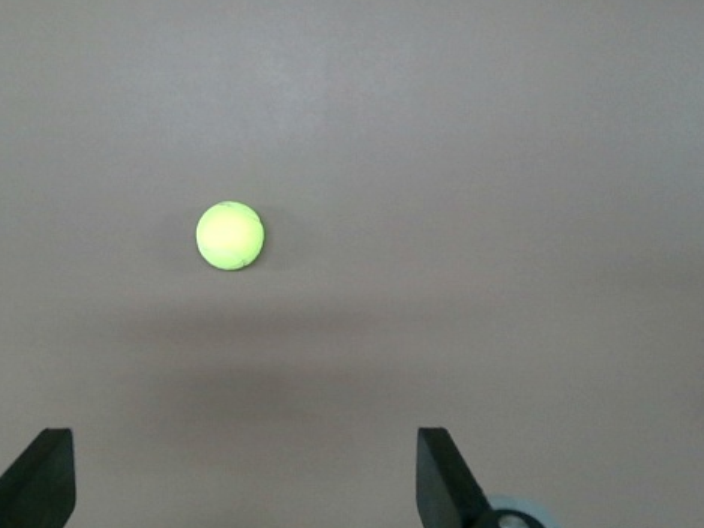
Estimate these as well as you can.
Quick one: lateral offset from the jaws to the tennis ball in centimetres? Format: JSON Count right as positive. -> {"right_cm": -4.1}
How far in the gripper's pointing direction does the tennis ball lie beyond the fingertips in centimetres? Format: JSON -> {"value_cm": 39.1}
